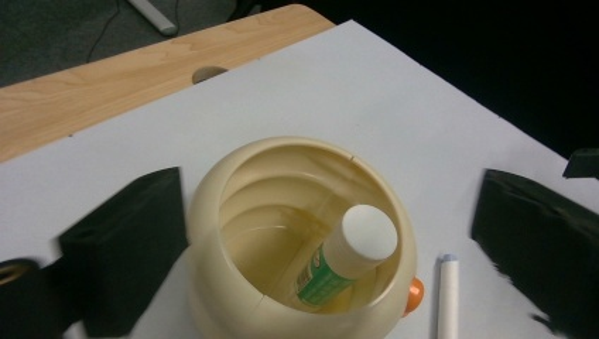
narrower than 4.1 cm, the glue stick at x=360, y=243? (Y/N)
Y
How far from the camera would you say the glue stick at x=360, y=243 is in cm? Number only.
12.5
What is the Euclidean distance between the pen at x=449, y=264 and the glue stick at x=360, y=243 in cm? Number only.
14.9
